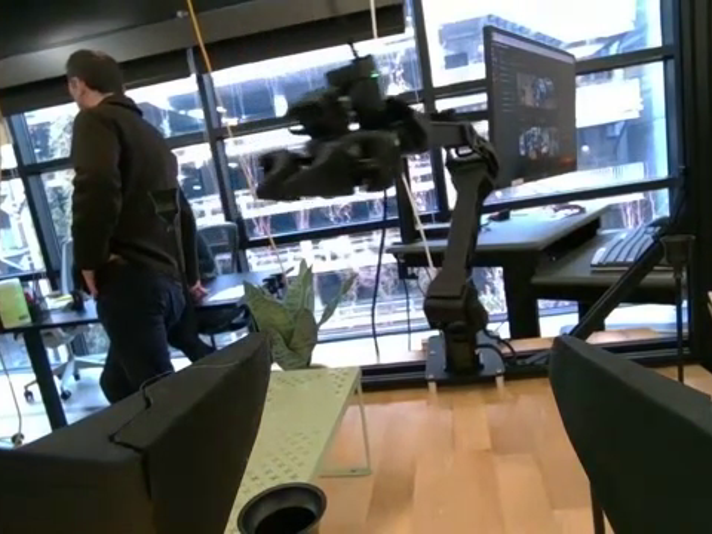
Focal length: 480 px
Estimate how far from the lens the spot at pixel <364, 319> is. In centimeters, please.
355.9 cm from the camera.
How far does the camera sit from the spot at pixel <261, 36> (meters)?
It's 3.231 m away.
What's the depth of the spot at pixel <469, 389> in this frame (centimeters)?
The camera is 74.8 cm from the spot at pixel <469, 389>.
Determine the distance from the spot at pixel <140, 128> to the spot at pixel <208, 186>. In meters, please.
It comes to 1.890 m.
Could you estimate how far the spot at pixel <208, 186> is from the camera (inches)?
Depth: 136.7 in.
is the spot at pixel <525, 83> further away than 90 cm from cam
Yep
